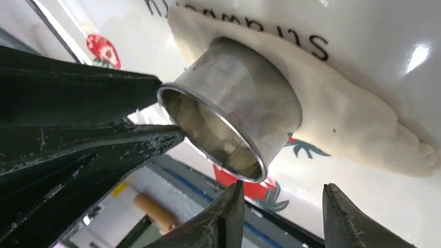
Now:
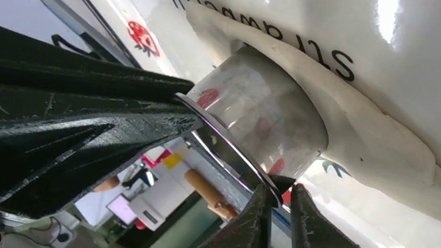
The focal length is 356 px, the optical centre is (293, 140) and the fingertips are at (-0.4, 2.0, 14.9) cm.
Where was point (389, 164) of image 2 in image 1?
[359, 128]
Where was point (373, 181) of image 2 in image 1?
[343, 150]
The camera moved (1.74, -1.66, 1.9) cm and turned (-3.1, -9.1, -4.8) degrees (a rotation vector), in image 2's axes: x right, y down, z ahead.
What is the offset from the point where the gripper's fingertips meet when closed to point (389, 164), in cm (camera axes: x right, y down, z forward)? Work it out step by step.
In image 1: (359, 128)
Lens distortion: small
Corrected for the turn = (359, 128) rotated by (3.1, 9.1, 4.8) degrees = (422, 116)
Disparity in y = 116 - 164 = -48 px
Pixels from centre = 116 - 140 = -24 px
Depth = (focal length * move down - pixels from centre * move ahead) / disparity = (356 * (-1.66) - (-24) * 1.9) / (-48) = (-590.96 - (-45.6)) / (-48) = -545.36 / (-48) = 11.4 cm
Right of the camera = (x - centre x) * depth / focal length = (389 - 293) * 11.4 / 356 = 3.1 cm
Down from the camera = (y - centre y) * depth / focal length = (164 - 140) * 11.4 / 356 = 0.8 cm
Offset = (right, down, depth) - fingertips = (3.1, 0.8, 11.4) - (-0.4, 2.0, 14.9) = (3.5, -1.2, -3.5) cm
Between the fingers? no
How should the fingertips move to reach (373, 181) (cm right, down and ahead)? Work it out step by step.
In image 1: (343, 150)
Lens distortion: small
Corrected for the turn = (343, 150) rotated by (3.1, 9.1, 4.8) degrees = (402, 137)
Disparity in y = 137 - 181 = -44 px
Pixels from centre = 137 - 140 = -3 px
Depth = (focal length * move down - pixels from centre * move ahead) / disparity = (356 * (-1.66) - (-3) * 1.9) / (-44) = (-590.96 - (-5.7)) / (-44) = -585.26 / (-44) = 13.3 cm
Right of the camera = (x - centre x) * depth / focal length = (373 - 293) * 13.3 / 356 = 3.0 cm
Down from the camera = (y - centre y) * depth / focal length = (181 - 140) * 13.3 / 356 = 1.5 cm
Offset = (right, down, depth) - fingertips = (3.0, 1.5, 13.3) - (-0.4, 2.0, 14.9) = (3.4, -0.5, -1.6) cm
Between the fingers? maybe
